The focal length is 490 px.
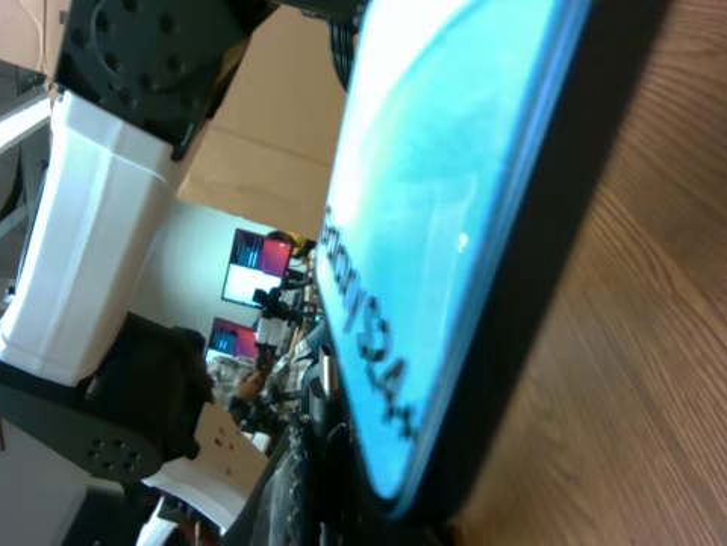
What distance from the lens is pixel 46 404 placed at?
0.28 m

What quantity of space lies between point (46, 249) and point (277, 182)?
0.69 m

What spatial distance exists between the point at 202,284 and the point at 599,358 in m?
3.57

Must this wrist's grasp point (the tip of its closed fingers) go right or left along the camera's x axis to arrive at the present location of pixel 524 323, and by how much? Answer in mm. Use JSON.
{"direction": "right", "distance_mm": 17}

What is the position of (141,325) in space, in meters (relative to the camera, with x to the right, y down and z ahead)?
(-0.158, 0.037, 0.343)

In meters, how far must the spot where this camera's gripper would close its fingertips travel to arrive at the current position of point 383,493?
0.04

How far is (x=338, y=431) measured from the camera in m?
0.09

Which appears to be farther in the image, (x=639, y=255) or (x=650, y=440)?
(x=639, y=255)

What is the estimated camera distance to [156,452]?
1.009ft

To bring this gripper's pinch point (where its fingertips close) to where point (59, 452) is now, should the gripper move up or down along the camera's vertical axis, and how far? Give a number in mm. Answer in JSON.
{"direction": "down", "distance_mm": 81}

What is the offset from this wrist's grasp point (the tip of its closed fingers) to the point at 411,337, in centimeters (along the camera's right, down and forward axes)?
(0.9, -2.8, -4.2)

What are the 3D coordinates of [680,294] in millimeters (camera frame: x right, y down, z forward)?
(206, 14, 325)

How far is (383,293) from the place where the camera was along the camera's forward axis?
0.06 m

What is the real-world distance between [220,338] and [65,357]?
3.25 metres

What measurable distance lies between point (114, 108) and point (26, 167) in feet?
13.01

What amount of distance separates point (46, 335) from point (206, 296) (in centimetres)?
358.5

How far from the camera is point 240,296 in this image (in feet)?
11.47

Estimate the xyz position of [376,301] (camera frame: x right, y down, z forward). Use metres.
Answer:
(0.002, 0.004, 0.066)

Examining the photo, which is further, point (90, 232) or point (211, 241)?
point (211, 241)

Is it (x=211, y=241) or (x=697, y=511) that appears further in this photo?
(x=211, y=241)

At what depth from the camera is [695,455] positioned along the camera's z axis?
286mm

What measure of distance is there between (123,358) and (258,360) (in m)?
2.22

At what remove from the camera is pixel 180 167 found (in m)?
0.22

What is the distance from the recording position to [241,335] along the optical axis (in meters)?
3.36

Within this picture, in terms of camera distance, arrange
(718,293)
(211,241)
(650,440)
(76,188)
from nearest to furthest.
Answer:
(76,188), (718,293), (650,440), (211,241)

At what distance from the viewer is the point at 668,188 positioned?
1.183 ft

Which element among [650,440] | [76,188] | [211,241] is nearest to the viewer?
[76,188]
